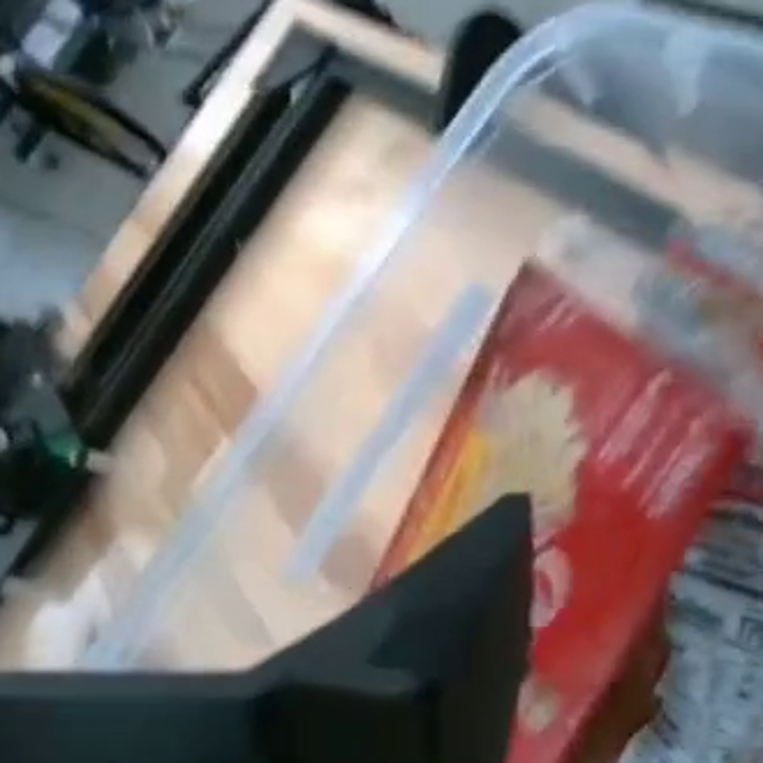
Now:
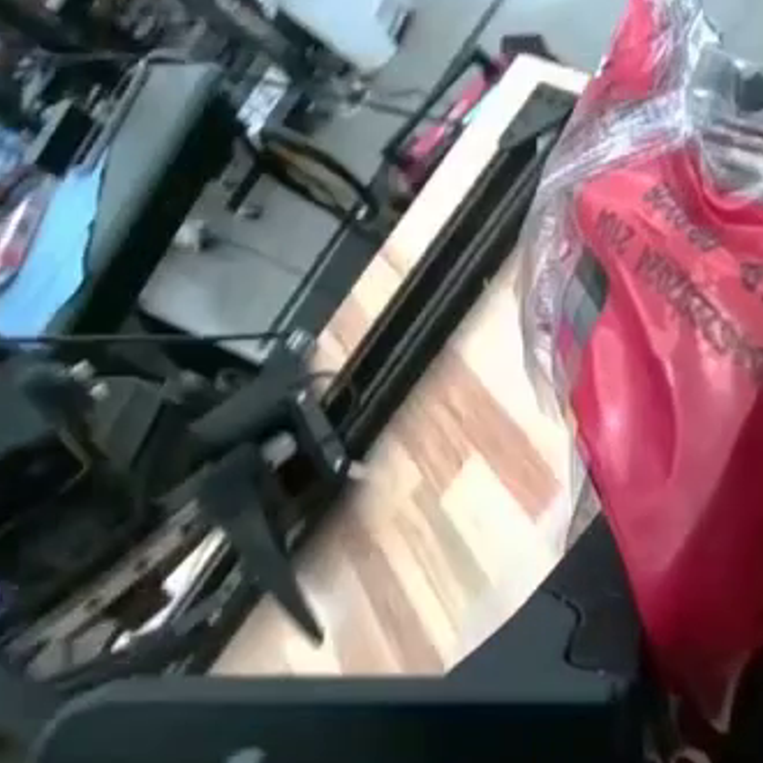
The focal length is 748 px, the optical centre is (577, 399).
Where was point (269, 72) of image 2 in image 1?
[55, 1]
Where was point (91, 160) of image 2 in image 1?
out of view
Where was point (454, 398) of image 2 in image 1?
[204, 375]
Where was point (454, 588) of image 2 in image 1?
[198, 585]
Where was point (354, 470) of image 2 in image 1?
[95, 461]
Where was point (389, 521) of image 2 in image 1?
[132, 514]
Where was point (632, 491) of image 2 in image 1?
moved
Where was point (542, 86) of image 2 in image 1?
[299, 23]
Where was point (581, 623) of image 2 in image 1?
on the gripper
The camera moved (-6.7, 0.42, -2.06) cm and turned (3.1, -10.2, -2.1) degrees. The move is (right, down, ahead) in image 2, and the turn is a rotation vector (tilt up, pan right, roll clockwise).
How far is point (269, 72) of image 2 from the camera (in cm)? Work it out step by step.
Match in image 1: (55, 1)
Lens distortion: too large to triangulate
Depth by eye ≈ 346.2 cm
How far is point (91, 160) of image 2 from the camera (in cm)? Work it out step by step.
Match in image 1: out of view, so can't triangulate
Depth by eye ≈ 107.9 cm
